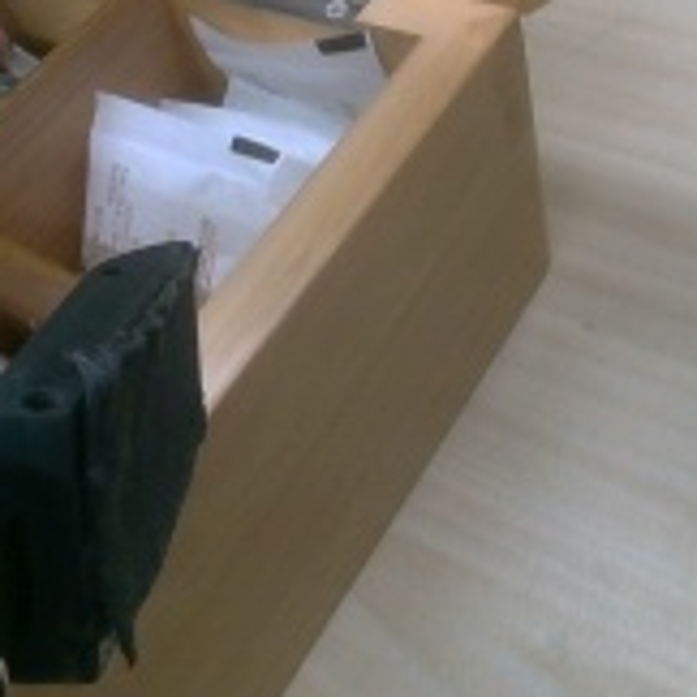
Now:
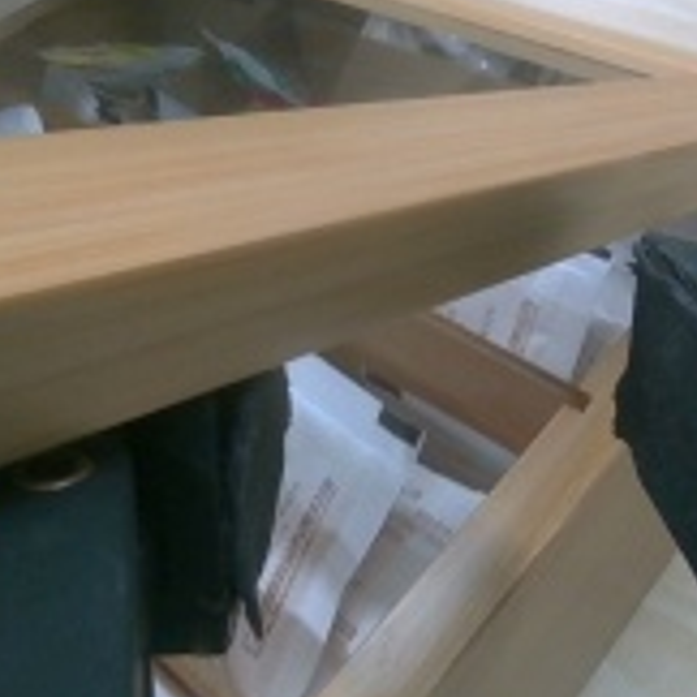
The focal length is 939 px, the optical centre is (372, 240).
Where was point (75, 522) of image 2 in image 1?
on the gripper
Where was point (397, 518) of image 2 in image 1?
hidden
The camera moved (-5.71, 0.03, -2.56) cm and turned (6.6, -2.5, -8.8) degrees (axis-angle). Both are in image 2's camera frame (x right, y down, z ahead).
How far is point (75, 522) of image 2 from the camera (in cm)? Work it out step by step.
Same point in image 1: it moves with the camera, so can't triangulate
Estimated depth ≈ 6.0 cm
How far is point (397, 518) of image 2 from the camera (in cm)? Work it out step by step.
Same point in image 1: hidden, so can't triangulate
Estimated depth ≈ 17.1 cm
